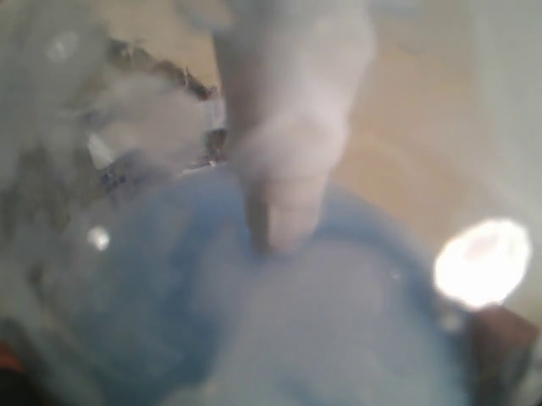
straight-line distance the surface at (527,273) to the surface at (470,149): 8.3 cm.
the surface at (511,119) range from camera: 30.1 cm.
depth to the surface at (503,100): 30.7 cm.
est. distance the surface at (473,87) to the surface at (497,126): 3.3 cm.
